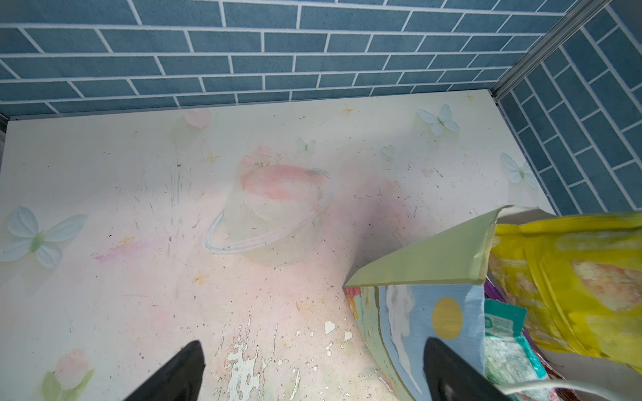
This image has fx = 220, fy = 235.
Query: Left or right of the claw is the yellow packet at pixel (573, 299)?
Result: right
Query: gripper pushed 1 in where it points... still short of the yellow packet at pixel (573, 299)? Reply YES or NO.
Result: YES
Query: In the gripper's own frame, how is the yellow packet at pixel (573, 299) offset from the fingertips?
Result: 8.6 in right, 2.2 in down, 3.0 in forward
